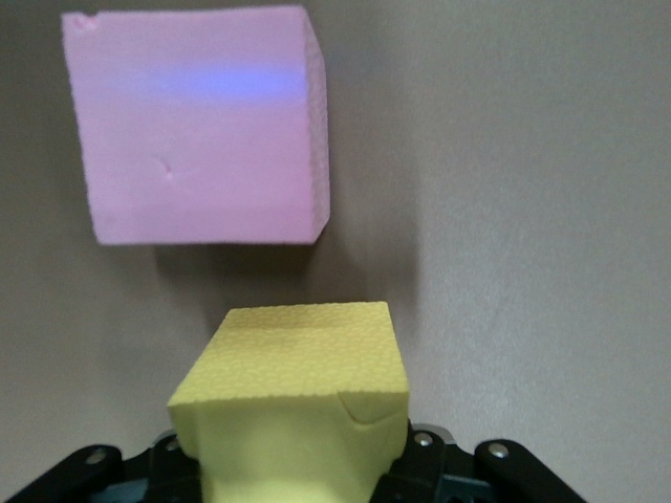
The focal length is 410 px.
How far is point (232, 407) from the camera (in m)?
0.096
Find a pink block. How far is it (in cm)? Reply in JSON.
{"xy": [201, 105], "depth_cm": 10.4}
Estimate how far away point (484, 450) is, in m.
0.107
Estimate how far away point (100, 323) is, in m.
0.186
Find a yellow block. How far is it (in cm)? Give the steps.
Position in the image: (289, 408)
Opposite edges: (169, 402), (407, 402)
Apparent size = 407 − 169 = 238 px
Real size ≈ 5.7 cm
Distance from the camera = focal length × real size ÷ apparent size = 410 × 5.7 ÷ 238 = 9.8 cm
